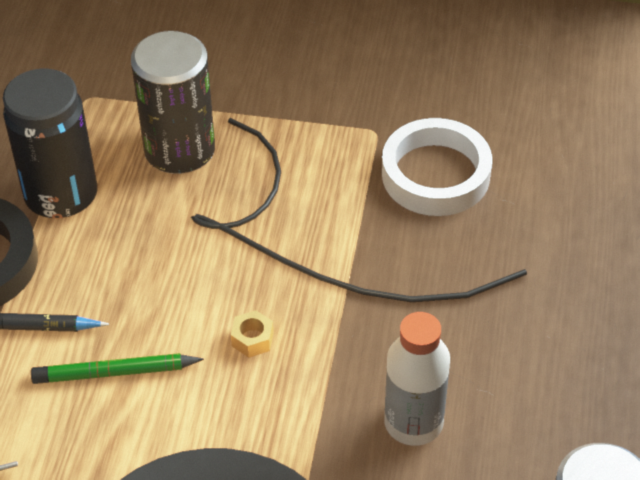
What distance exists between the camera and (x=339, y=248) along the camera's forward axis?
1.291 meters

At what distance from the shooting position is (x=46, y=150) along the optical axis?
1241 millimetres

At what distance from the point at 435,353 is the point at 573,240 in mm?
261

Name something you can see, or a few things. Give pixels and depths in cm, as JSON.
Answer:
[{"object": "nut", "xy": [250, 324], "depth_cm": 122.8}]

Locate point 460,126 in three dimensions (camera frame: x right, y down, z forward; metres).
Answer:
(0.129, -0.104, 1.355)

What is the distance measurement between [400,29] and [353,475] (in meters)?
0.516

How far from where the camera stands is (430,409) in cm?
112.8

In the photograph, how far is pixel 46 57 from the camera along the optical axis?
4.770ft

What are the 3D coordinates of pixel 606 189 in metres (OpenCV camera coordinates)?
(0.260, -0.046, 1.335)

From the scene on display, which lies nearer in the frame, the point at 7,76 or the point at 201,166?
the point at 201,166

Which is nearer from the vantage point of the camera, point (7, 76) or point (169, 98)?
point (169, 98)

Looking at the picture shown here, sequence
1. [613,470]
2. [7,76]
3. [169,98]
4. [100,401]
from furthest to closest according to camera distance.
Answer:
[7,76] > [169,98] > [100,401] > [613,470]

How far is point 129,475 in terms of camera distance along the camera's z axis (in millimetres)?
1123

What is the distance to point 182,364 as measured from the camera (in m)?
1.201

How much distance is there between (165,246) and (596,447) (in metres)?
0.449

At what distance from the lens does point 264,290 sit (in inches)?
49.66

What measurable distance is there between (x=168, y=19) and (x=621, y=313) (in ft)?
1.816

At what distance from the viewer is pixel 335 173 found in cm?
134.8
